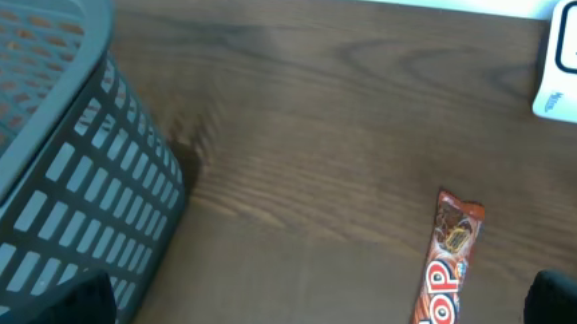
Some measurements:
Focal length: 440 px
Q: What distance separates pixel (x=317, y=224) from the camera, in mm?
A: 498mm.
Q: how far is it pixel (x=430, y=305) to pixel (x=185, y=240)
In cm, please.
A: About 28.1cm.
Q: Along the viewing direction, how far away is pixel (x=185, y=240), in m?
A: Estimated at 0.522m.
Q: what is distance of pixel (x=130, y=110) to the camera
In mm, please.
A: It's 367mm away.
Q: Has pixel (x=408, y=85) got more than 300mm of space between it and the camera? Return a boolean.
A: true
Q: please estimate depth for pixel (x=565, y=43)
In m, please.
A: Maybe 0.450m.
